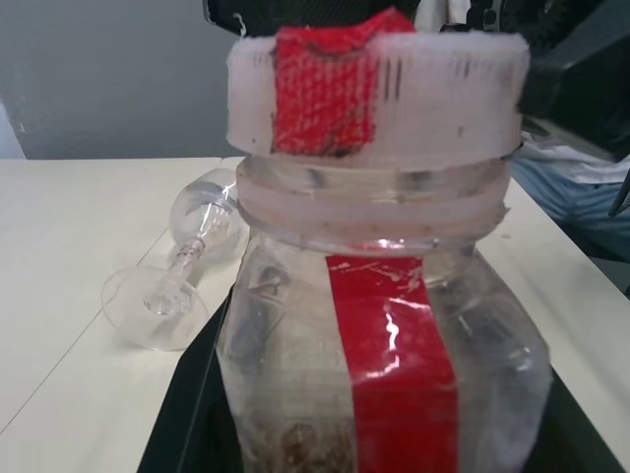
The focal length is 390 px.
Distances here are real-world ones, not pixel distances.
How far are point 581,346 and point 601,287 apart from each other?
0.082 metres

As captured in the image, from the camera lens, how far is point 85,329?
0.986 feet

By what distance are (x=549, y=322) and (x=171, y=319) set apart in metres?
0.284

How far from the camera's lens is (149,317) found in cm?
28.2

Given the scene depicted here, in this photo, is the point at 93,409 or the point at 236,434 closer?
the point at 236,434

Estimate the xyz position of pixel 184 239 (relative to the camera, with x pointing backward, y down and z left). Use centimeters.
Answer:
(-33.8, 0.3, 11.6)

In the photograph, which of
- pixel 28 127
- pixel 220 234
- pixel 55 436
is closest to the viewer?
pixel 55 436

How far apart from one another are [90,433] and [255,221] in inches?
9.25

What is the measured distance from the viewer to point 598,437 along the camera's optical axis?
6.2 centimetres

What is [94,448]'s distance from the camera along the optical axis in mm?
218

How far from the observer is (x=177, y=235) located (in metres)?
0.347

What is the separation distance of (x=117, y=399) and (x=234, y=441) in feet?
0.753

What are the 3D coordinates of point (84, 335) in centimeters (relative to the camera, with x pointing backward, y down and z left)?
(-29.5, 7.7, 18.0)

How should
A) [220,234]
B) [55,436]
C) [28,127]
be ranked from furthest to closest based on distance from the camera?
[28,127] > [220,234] > [55,436]

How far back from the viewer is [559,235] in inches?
15.70

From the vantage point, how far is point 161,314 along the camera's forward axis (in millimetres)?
282

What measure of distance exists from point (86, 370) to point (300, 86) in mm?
286

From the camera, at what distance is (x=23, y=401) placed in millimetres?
247

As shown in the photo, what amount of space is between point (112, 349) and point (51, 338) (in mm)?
56

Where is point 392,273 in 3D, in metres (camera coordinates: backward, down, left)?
(-0.062, 0.006, -0.012)

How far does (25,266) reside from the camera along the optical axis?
0.378 m

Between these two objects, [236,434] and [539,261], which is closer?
[236,434]

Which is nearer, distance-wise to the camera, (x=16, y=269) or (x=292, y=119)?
(x=292, y=119)
